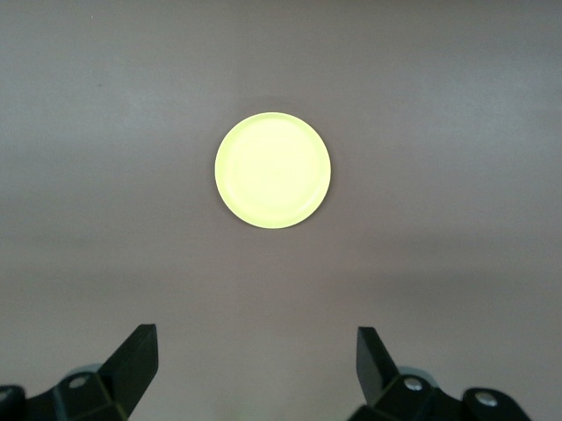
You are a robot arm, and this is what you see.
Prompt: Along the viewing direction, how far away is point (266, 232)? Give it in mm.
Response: About 570 mm from the camera.

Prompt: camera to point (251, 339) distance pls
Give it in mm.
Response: The camera is 594 mm from point (251, 339).

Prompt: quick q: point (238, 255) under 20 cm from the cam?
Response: Nope.

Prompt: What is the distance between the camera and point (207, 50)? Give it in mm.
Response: About 531 mm.

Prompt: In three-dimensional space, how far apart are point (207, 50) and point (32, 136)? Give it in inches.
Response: Straight line: 12.8 in.

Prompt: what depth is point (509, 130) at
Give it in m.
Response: Roughly 0.538 m.

